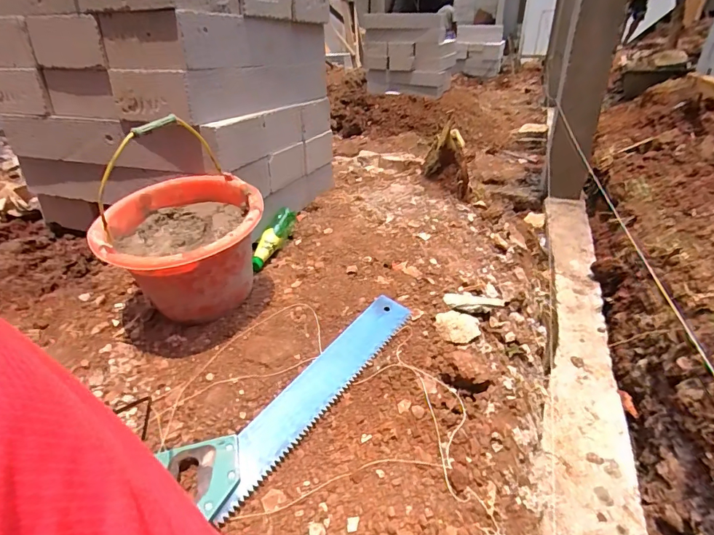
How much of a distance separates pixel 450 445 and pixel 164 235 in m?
0.609

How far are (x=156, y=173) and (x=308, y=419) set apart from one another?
618mm

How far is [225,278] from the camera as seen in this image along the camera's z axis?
74.0 cm

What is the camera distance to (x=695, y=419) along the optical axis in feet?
2.895

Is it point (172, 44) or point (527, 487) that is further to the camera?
point (172, 44)

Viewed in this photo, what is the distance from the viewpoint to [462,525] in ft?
1.799

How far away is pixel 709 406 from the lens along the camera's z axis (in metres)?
0.845

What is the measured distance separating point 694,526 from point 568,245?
1063 millimetres

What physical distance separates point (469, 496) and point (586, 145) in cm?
195.1

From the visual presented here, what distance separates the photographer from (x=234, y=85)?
0.896 m

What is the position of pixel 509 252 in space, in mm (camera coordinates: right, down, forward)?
(392, -39, 1111)

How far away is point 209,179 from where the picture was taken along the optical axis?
2.747 feet

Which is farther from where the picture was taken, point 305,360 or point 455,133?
point 455,133

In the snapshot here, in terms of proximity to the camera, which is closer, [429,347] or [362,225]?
[429,347]

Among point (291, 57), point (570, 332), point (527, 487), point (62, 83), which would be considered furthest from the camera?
point (570, 332)

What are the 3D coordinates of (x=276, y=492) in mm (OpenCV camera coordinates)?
(-106, 297, 571)

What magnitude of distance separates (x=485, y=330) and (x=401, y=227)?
0.389m

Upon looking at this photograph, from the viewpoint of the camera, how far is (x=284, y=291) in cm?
84.2

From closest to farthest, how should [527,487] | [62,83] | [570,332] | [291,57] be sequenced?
[527,487] → [62,83] → [291,57] → [570,332]

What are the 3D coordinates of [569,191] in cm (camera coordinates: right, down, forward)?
(105.9, -38.1, 214.2)

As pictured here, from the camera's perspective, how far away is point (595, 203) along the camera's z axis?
217.3 centimetres

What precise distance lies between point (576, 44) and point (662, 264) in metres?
1.202

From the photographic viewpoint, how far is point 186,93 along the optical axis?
0.794m
